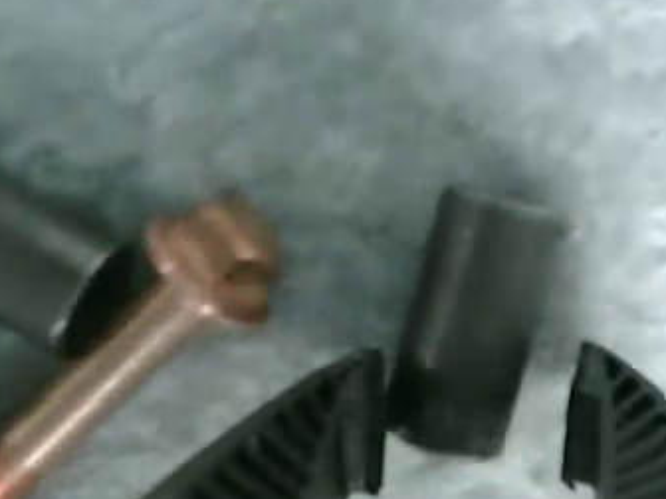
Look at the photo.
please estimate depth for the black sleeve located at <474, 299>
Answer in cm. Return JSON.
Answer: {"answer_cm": 11.5}
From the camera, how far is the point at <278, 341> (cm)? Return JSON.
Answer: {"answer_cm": 13.2}
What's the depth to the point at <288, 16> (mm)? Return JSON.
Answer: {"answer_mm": 129}
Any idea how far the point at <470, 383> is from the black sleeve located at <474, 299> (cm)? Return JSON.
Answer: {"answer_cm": 1.1}
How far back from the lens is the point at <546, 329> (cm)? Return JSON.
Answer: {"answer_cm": 12.6}
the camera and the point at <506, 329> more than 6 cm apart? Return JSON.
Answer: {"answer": true}
